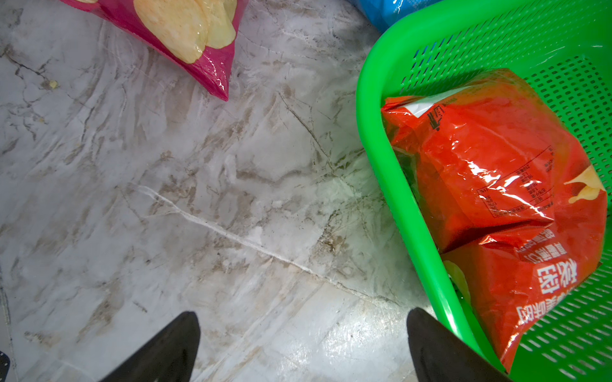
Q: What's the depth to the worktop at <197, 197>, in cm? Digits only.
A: 22.5
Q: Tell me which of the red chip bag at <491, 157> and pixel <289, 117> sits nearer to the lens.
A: red chip bag at <491, 157>
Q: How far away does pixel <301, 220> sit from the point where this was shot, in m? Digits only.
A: 0.226
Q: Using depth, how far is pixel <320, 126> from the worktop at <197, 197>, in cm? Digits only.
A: 15.1
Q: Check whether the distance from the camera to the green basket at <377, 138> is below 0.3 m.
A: Yes
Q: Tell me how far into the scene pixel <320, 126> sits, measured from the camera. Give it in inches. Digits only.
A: 9.5
